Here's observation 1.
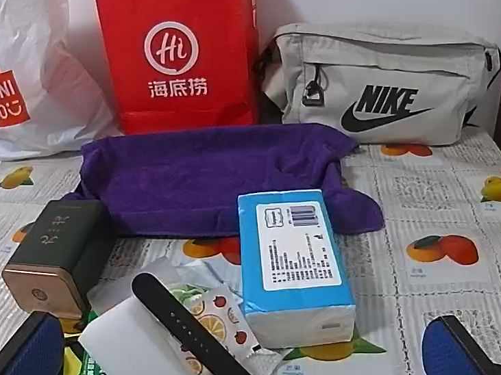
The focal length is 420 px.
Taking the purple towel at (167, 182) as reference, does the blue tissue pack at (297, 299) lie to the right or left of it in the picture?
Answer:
right
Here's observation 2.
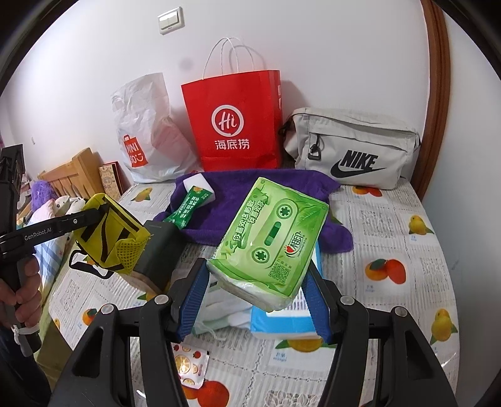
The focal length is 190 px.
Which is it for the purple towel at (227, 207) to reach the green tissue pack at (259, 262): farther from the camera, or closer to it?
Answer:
closer
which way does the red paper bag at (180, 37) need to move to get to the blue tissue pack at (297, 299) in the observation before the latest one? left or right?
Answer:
right
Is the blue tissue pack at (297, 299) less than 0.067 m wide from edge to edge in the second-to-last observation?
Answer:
No
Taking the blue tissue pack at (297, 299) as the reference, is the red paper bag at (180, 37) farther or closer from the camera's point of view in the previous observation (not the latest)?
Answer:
farther
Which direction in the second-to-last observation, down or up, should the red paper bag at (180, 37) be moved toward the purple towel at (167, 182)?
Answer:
down
